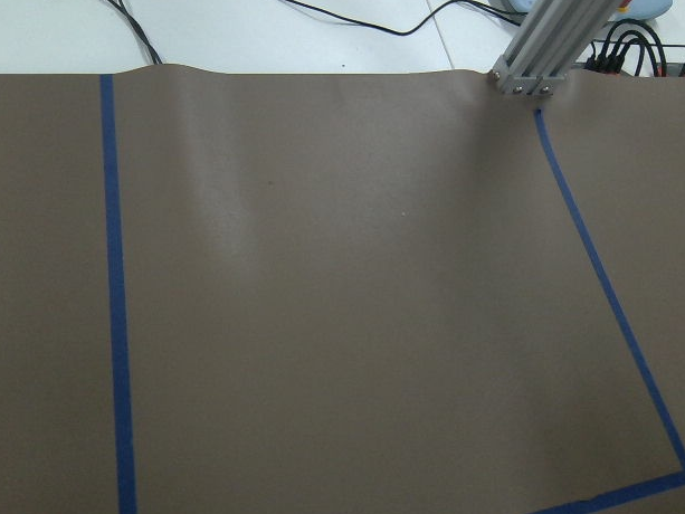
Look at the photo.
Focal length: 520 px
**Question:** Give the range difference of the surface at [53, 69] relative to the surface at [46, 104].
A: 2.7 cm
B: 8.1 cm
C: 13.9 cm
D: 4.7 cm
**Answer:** C

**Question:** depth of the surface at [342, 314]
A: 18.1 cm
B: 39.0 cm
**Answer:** B

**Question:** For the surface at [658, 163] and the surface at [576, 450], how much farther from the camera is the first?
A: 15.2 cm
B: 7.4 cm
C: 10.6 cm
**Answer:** A

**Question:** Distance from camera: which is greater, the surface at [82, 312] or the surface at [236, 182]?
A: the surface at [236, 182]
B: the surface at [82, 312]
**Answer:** A

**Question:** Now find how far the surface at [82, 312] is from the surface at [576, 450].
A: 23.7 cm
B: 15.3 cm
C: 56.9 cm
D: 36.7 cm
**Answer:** D

